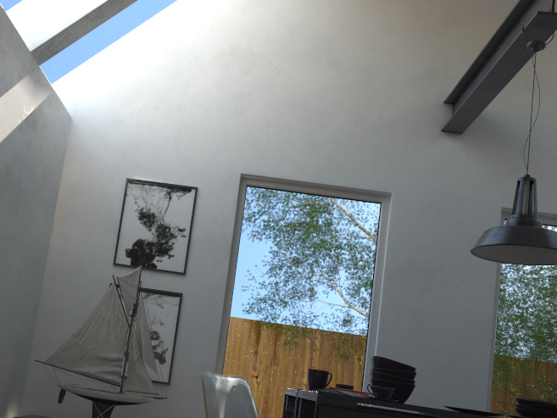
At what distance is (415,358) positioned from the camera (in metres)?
4.67

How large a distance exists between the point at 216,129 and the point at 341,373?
5.82 ft

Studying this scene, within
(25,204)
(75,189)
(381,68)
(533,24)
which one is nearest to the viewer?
(533,24)

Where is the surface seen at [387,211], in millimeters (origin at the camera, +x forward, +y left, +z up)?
(4931, -697, -22)

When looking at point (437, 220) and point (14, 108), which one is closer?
point (14, 108)

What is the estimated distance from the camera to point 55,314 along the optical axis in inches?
181

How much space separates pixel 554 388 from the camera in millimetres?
4747

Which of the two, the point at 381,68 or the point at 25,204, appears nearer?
the point at 25,204

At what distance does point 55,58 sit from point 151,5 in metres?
1.97

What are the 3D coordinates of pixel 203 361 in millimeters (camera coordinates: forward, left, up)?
(4584, 477, -958)

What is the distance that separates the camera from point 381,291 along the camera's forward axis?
4.79 m

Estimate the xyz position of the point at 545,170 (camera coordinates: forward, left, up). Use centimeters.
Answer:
(499, -170, 24)

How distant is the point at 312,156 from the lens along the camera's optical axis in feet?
16.2

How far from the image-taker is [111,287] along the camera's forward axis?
4210 mm

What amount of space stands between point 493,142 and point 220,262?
1.95 m

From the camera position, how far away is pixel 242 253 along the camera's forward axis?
4.85 m

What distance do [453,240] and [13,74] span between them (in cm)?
284

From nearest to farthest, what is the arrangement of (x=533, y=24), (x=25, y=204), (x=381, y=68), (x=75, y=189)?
1. (x=533, y=24)
2. (x=25, y=204)
3. (x=75, y=189)
4. (x=381, y=68)

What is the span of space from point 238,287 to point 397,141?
4.64ft

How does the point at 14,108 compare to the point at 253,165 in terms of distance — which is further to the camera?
the point at 253,165

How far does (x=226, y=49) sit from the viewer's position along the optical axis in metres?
5.07

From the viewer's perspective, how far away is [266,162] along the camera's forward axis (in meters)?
4.90

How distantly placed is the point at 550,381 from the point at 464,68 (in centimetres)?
208
